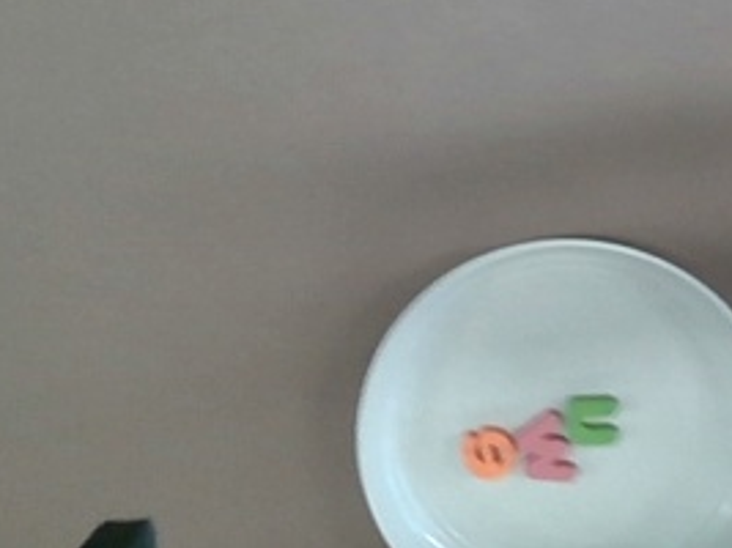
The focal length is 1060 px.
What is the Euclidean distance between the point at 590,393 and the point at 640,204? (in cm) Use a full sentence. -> The direct distance between the point at 590,393 and the point at 640,204 works out to 9.5 cm.
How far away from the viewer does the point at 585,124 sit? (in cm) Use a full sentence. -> From the viewpoint of this photo, the point at 585,124 is 48.5 cm away.
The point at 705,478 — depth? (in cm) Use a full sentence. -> The point at 705,478 has a depth from the camera of 50.4 cm.
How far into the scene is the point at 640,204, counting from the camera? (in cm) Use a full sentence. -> Measured from the camera, the point at 640,204 is 48.9 cm away.
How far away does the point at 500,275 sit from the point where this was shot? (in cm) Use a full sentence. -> The camera sees the point at 500,275 at a depth of 50.1 cm.
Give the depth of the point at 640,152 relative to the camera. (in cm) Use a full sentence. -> The camera's distance to the point at 640,152 comes out to 48.3 cm.
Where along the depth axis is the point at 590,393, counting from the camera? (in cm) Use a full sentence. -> By my estimate, the point at 590,393 is 51.1 cm from the camera.
